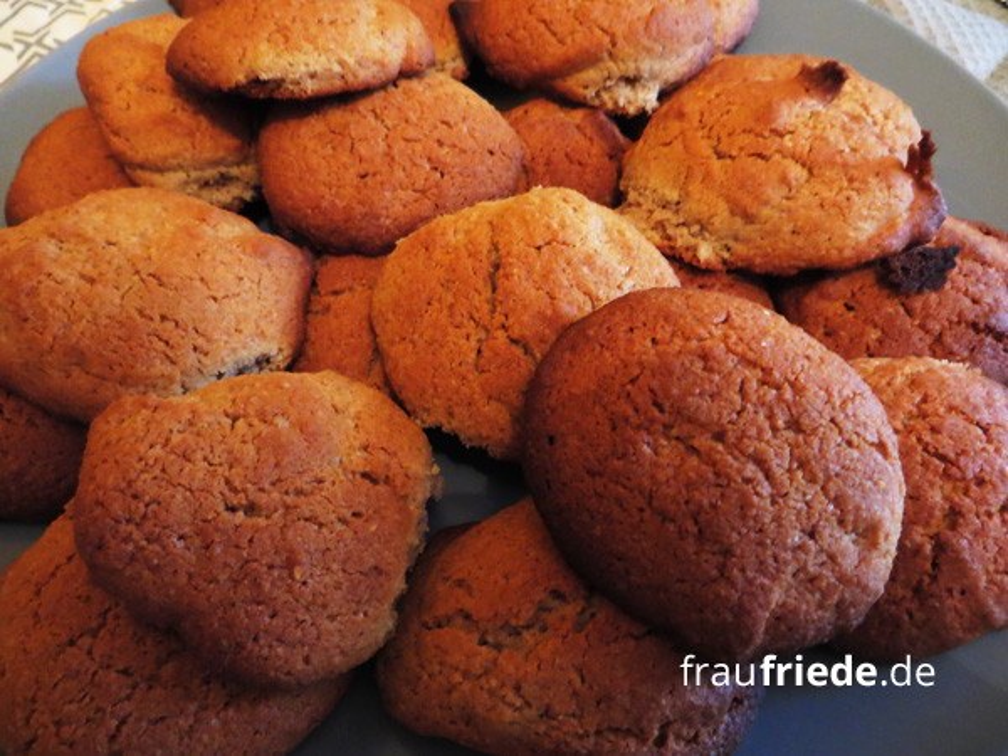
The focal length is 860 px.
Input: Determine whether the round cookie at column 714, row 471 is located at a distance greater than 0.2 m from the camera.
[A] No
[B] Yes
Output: [A] No
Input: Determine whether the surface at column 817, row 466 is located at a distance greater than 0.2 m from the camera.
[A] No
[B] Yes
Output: [A] No
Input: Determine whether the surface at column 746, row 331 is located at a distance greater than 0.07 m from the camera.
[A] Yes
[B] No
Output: [A] Yes
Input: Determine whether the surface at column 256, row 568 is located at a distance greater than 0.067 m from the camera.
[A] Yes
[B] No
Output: [A] Yes
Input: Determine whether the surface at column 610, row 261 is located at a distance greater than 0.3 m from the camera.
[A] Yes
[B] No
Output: [B] No
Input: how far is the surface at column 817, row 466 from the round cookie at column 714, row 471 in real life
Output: 0.017 m.
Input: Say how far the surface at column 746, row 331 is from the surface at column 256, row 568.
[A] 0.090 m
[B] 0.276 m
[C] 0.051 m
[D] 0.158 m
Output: [A] 0.090 m
